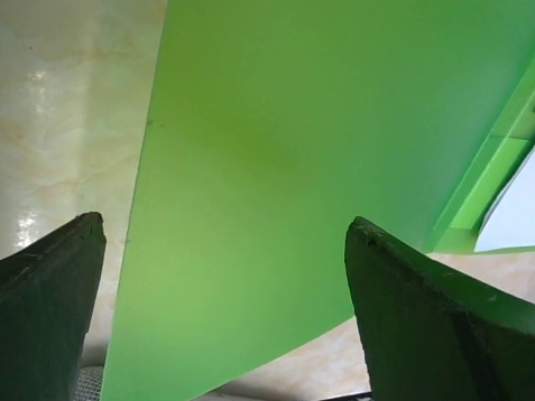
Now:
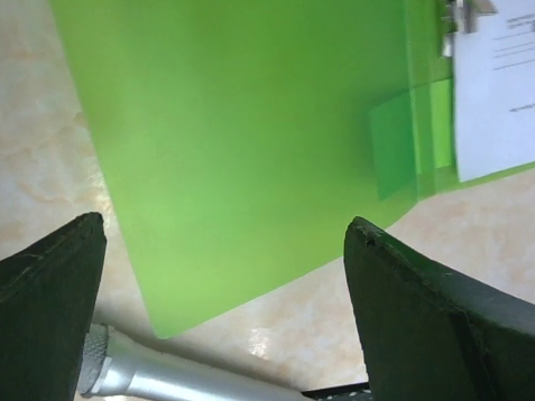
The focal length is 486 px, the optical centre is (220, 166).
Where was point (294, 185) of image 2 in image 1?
hidden
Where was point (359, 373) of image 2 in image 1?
[360, 386]
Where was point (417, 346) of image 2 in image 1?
on the gripper
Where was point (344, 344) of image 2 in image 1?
[357, 366]
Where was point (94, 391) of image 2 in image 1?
out of view
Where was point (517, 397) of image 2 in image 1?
on the gripper
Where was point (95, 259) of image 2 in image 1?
on the gripper
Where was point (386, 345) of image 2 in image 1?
on the gripper
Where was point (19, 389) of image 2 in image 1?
on the gripper
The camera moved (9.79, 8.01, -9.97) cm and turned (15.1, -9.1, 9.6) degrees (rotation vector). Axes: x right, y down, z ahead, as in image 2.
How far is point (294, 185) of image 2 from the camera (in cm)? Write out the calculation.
Match in image 1: hidden, so can't triangulate
Depth ≈ 36.1 cm
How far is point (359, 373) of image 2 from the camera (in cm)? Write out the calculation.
Match in image 1: (360, 386)
Lens distortion: small
Corrected for the turn = (360, 386) rotated by (-15.1, 9.1, -9.6) degrees = (541, 548)
Parallax in x = 541 − 359 = 182 px
Pixels from centre = 541 − 220 = 321 px
Depth = (focal length × move right − pixels from centre × move ahead) / parallax = (486 × 9.79 − 321 × (-9.97)) / 182 = (4757.94 − (-3200.37)) / 182 = 7958.31 / 182 = 43.7 cm
